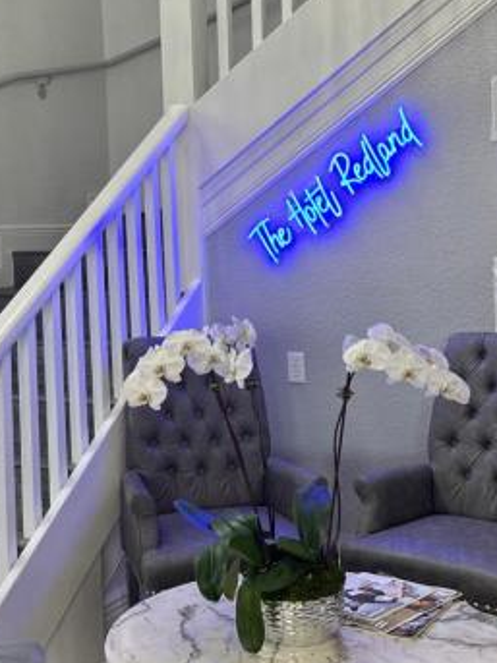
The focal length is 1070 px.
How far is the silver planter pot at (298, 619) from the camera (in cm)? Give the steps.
Opposite edges: (264, 627), (341, 617)
Actual span ≈ 16.6 cm
Apparent span = √((341 - 264)² + (627 - 617)²) = 78 px
Distance from the camera = focal length × actual span / apparent span = 1070 × 16.6 / 78 = 227.7 cm
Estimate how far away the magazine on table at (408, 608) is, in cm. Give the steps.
Opposite edges: (345, 576), (459, 601)
Actual span ≈ 28.5 cm
Apparent span = √((459 - 345)² + (601 - 576)²) = 117 px
Distance from the camera = focal length × actual span / apparent span = 1070 × 28.5 / 117 = 260.6 cm
